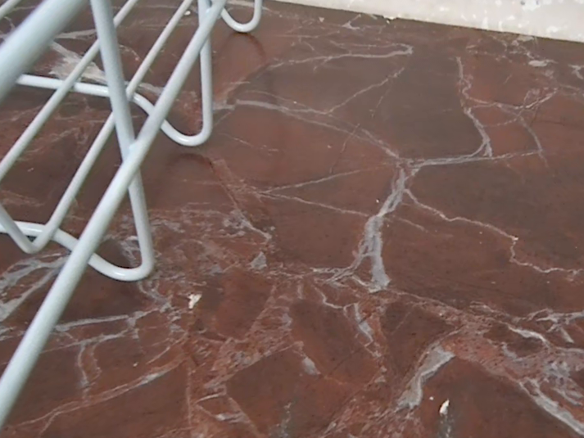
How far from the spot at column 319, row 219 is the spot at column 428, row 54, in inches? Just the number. 6.3
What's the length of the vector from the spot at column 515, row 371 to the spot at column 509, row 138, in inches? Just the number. 5.7
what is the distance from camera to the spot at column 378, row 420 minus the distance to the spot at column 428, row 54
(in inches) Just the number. -6.8
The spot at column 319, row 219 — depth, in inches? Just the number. 10.0
